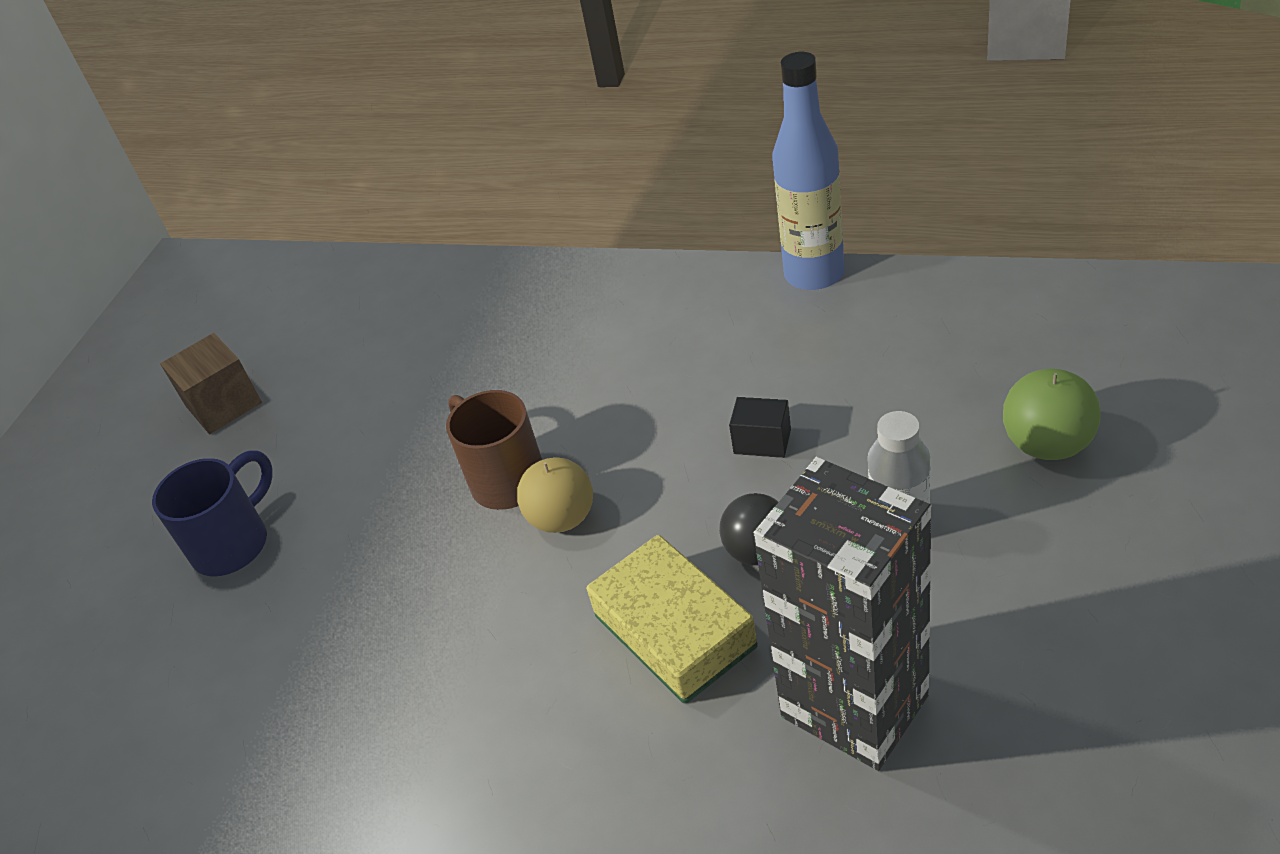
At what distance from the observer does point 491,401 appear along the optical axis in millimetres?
1051

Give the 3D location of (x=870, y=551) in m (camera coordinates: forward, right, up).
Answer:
(0.697, 0.132, -0.071)

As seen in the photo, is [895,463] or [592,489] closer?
[895,463]

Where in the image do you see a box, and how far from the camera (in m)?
(848, 608), 0.710 m

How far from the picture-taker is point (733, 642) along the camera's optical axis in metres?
0.885

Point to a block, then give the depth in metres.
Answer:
(760, 427), 1.020 metres

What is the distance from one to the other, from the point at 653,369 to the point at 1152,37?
8.004 ft

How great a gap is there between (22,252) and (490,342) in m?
0.493

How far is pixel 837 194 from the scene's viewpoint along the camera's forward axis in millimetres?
1128

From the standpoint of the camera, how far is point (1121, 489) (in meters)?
0.960

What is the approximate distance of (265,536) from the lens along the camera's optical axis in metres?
1.073

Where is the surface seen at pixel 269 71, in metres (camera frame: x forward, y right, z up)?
(3.676, -1.121, 1.075)

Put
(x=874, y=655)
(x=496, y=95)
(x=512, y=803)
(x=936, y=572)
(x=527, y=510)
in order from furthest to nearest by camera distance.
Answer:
(x=496, y=95)
(x=527, y=510)
(x=936, y=572)
(x=512, y=803)
(x=874, y=655)

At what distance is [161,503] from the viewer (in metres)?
1.033

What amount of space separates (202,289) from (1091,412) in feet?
3.110

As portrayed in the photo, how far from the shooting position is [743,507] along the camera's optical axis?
3.073 ft

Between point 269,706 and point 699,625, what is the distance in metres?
0.345

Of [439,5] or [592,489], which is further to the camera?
[439,5]

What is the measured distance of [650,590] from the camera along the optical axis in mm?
917
